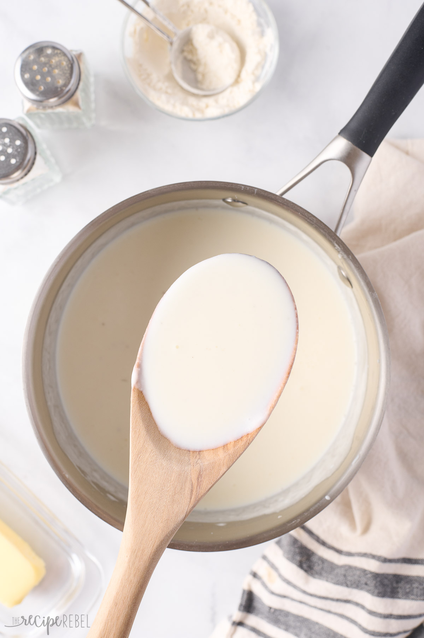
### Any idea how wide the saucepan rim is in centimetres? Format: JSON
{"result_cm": 20.7}

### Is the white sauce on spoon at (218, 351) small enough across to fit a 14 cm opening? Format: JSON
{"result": true}

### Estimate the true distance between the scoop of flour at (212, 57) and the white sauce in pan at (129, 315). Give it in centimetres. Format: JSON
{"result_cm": 17.8}

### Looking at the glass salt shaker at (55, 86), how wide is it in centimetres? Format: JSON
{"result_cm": 4.7}

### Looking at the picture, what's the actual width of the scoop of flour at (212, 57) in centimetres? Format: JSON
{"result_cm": 4.5}

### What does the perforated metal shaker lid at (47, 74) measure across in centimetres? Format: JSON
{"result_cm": 4.1}

